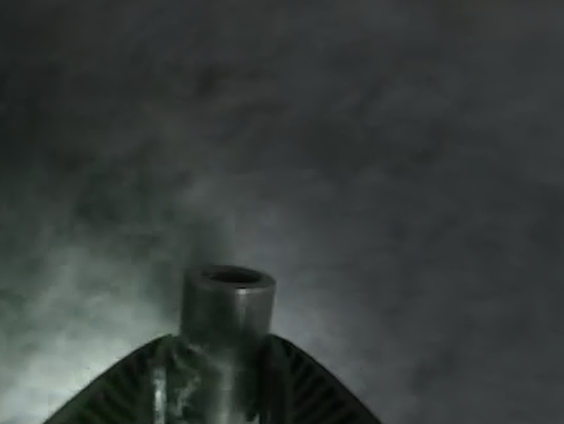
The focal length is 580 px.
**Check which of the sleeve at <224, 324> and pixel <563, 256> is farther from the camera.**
pixel <563, 256>

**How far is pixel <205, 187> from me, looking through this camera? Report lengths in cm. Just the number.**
13.6

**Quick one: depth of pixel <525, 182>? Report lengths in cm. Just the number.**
14.5

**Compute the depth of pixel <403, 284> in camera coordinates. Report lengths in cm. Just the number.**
14.1

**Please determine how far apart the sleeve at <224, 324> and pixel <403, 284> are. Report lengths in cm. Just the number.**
5.1

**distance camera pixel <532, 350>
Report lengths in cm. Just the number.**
14.4

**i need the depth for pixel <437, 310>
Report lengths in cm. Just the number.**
14.2

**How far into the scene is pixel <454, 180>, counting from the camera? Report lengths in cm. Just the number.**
14.3

